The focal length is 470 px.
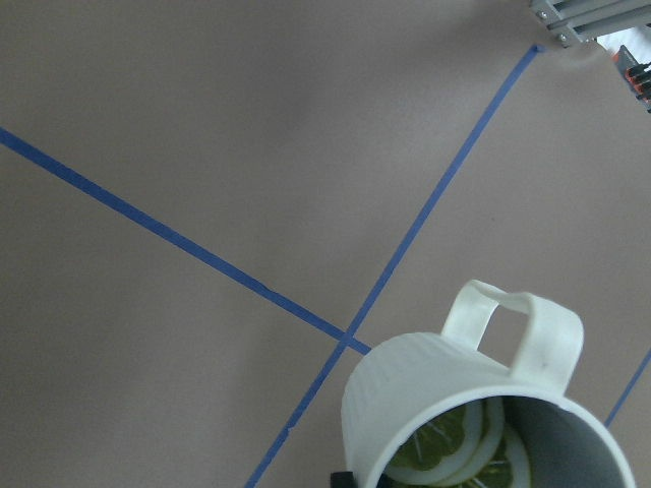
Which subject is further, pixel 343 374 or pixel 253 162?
pixel 343 374

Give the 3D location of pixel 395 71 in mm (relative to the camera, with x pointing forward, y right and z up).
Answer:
(430, 63, 159)

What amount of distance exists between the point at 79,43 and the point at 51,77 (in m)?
0.033

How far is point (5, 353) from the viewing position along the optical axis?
36.4 cm

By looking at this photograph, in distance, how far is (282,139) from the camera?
40.6 cm

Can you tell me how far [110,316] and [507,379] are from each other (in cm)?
31.9

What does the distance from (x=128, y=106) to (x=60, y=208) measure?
9.4 cm

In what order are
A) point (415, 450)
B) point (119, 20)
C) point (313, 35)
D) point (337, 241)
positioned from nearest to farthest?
point (415, 450)
point (119, 20)
point (313, 35)
point (337, 241)

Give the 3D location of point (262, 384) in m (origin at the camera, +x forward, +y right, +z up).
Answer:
(0.439, -0.059, -0.128)

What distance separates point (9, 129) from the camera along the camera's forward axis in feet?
1.116

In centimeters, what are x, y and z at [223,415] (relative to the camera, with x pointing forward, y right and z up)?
(43.1, -9.4, -15.4)

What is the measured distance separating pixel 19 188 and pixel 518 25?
464 millimetres

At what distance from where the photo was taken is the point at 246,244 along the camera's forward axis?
41.2 centimetres

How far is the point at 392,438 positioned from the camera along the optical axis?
160 mm

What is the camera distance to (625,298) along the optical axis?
0.579 meters

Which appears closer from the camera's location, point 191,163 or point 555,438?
point 555,438

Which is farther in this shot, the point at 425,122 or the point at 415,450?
the point at 425,122

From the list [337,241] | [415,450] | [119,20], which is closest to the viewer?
[415,450]

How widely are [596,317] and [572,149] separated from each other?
0.680 feet

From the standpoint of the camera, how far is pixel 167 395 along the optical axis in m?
0.411

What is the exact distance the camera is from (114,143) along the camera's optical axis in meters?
0.364

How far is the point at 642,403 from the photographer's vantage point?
2.050 feet

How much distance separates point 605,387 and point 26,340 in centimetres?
63.8
